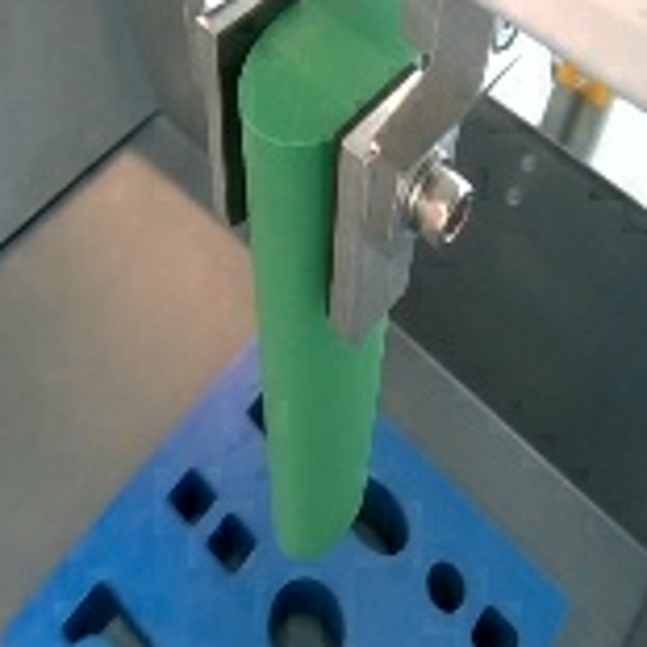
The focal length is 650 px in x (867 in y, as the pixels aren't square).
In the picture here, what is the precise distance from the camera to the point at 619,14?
0.071 meters

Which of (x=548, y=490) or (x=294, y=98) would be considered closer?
(x=294, y=98)

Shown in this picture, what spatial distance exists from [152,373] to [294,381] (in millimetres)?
331

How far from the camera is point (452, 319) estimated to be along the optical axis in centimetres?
48.4

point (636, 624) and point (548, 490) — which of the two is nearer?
point (636, 624)

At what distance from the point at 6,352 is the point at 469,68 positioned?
452 millimetres

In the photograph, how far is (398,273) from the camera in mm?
138

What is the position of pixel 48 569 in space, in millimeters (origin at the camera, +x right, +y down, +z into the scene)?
(-178, 119, 403)

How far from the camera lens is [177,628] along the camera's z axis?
348 mm

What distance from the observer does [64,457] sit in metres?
0.439

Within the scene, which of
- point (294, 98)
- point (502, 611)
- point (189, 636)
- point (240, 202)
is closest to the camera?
point (294, 98)

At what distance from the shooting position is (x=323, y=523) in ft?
0.719

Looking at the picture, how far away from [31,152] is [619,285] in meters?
0.445

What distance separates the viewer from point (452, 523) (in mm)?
392

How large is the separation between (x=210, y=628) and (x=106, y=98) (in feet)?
1.218

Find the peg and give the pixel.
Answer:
(319,298)

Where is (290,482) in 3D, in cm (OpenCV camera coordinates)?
(-1.1, 3.7, 20.3)

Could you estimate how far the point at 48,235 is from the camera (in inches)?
20.62
